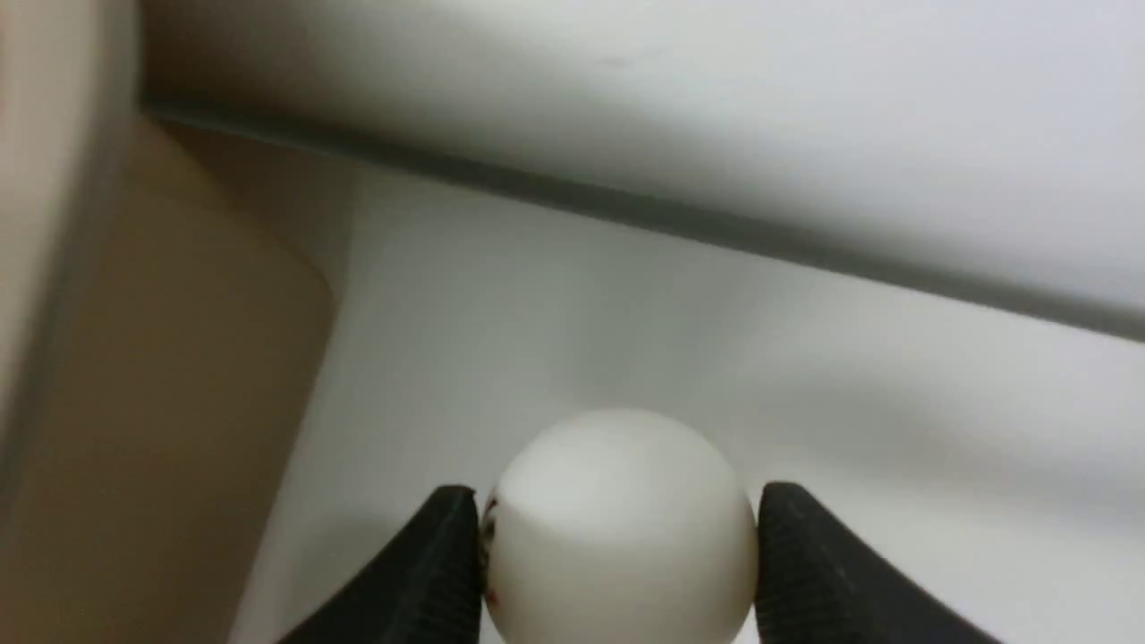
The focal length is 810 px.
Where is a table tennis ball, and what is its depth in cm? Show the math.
Pixel: (618, 524)
Edges: (482, 526), (754, 526)
Apparent size = 754 - 482 = 272 px
Actual size ≈ 3.8 cm
Distance from the camera = focal length · actual size / apparent size = 810 · 3.8 / 272 = 11.3 cm
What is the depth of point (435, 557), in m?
0.093
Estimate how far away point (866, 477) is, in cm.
14.4
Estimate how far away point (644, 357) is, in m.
0.159
